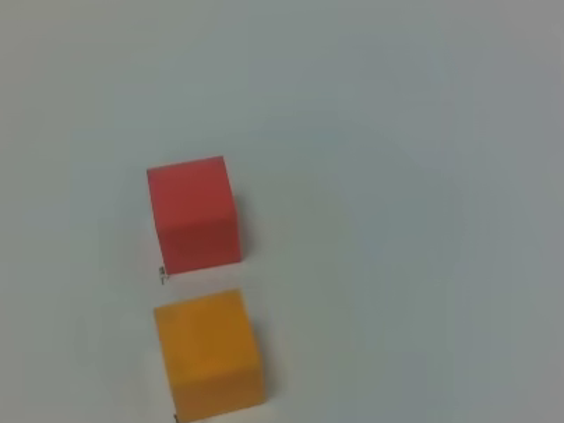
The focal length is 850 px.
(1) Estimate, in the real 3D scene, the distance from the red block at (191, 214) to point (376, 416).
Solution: 130 mm
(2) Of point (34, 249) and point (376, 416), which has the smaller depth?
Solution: point (376, 416)
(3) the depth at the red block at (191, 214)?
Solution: 415 mm
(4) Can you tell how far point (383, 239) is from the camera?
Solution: 465 mm
